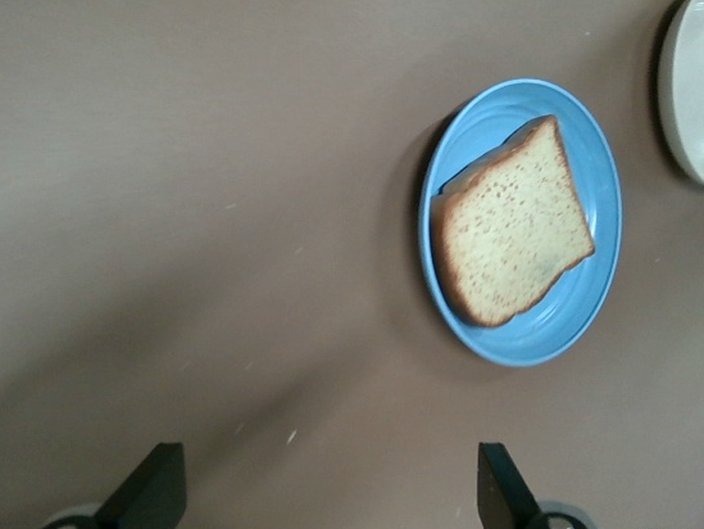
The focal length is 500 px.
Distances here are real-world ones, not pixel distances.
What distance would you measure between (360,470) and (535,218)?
205 millimetres

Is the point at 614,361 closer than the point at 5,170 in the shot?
No

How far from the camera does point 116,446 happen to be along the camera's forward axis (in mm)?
245

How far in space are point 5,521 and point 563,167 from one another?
0.380 m

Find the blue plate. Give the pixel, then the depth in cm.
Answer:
[577, 301], 38.6 cm

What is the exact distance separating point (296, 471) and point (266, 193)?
164mm

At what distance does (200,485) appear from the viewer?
26.7 cm

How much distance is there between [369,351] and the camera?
0.313 m

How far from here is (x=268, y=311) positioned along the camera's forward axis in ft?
0.916

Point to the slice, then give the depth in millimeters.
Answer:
(512, 225), 331 millimeters

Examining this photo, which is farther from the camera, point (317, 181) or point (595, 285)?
point (595, 285)

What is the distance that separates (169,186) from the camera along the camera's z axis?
25.0cm

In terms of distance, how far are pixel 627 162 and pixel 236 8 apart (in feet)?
1.156

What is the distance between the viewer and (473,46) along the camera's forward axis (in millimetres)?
339

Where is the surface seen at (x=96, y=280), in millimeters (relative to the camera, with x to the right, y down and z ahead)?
(-121, 8, 237)

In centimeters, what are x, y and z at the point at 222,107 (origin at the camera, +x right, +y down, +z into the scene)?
(-6.7, -8.2, 26.0)

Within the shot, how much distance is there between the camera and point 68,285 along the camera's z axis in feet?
0.757

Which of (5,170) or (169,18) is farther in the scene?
(169,18)

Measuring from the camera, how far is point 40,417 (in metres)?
0.229
